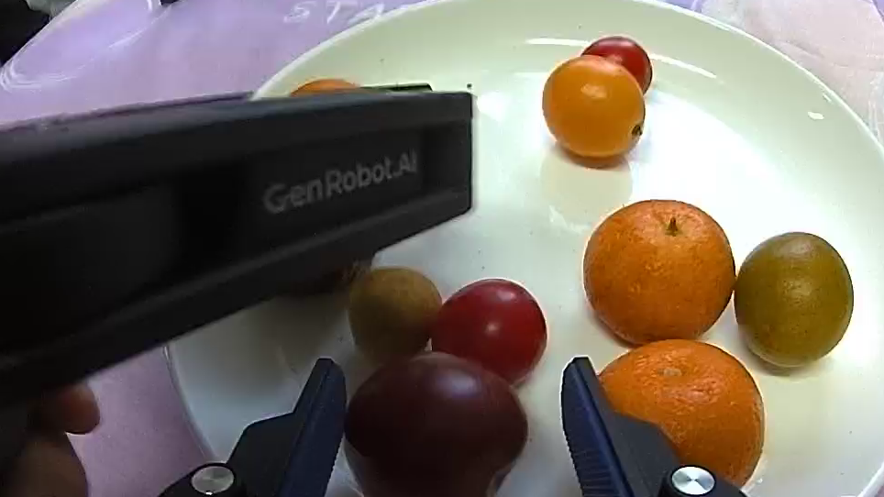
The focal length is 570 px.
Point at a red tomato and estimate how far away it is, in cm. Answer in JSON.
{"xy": [488, 329], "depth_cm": 14.1}
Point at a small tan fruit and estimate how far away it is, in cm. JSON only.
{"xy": [392, 312], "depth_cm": 15.1}
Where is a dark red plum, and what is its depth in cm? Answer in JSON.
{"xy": [435, 436], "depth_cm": 10.4}
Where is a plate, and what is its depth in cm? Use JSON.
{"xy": [818, 119], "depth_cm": 19.0}
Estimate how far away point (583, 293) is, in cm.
17.7
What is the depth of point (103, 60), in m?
0.324
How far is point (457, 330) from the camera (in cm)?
14.3
